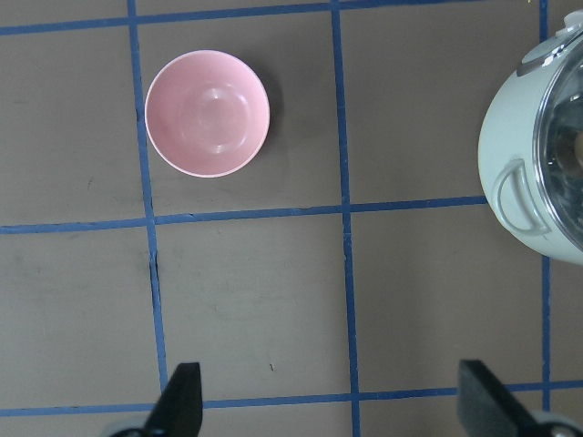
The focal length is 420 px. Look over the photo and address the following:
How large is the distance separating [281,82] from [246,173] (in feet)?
0.381

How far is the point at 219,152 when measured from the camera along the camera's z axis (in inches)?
19.70

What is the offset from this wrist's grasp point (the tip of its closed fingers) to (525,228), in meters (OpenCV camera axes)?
(0.208, -0.048, 0.243)

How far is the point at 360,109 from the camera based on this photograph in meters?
0.502

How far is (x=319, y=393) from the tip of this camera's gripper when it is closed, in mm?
407

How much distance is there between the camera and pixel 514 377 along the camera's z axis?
0.526 m

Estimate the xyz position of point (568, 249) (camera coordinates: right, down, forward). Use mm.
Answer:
(250, 29, 384)

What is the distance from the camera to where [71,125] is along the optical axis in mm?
510

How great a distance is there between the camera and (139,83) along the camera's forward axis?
504 mm

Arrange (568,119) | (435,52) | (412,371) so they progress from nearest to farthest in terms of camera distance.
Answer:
(568,119)
(435,52)
(412,371)

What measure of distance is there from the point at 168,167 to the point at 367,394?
375 millimetres

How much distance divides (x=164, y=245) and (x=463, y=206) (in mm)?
368

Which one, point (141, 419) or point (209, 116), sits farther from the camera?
point (141, 419)

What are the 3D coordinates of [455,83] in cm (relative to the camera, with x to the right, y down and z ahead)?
(18.8, -15.9, 49.7)

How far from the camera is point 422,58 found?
0.496m

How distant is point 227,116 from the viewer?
49.9cm

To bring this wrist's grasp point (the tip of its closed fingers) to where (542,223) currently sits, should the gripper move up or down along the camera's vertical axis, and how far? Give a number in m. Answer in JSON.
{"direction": "up", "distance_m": 0.053}

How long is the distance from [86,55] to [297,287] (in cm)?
37.7

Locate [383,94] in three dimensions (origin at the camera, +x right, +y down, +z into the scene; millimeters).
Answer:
(104, -147, 500)

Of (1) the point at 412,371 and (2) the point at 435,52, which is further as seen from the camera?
(1) the point at 412,371

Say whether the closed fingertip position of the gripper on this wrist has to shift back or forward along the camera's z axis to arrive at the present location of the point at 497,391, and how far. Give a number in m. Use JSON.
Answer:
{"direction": "back", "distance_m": 0.038}

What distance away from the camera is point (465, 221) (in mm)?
511

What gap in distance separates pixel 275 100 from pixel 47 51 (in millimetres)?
279

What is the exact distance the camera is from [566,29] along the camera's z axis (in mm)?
413

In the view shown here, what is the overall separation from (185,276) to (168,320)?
6.1 centimetres

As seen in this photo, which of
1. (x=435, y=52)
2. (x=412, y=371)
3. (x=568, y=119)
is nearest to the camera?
(x=568, y=119)
